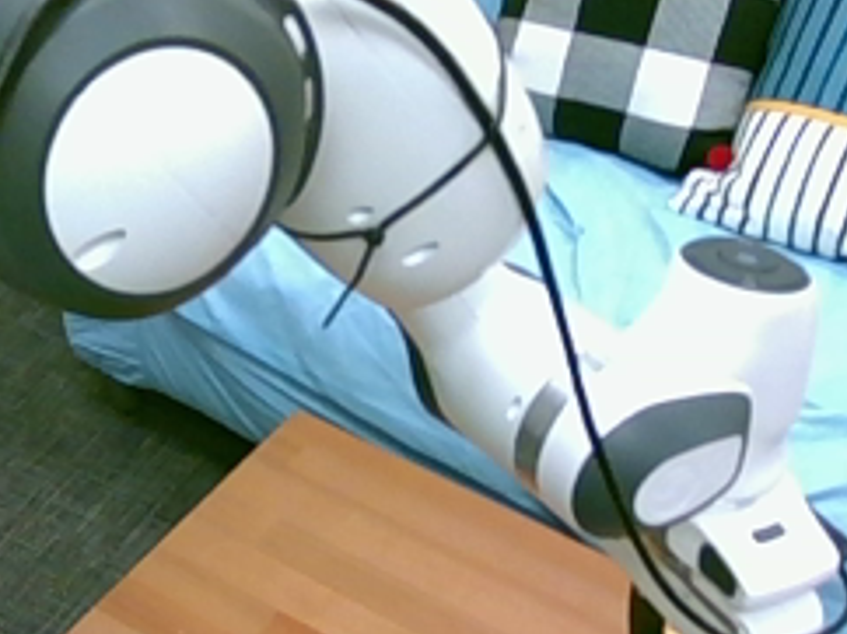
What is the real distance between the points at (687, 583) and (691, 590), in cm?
0.5
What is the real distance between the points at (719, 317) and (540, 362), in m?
0.092
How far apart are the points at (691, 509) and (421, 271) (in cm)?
27.0
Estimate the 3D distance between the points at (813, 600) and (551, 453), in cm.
19.5
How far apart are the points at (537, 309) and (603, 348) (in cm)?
5.0
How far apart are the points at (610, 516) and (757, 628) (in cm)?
13.7
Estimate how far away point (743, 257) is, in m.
0.743
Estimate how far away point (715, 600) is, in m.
0.845
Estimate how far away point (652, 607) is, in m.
0.932
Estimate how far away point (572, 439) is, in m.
0.721
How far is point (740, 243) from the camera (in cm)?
75.7
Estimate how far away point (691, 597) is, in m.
0.866
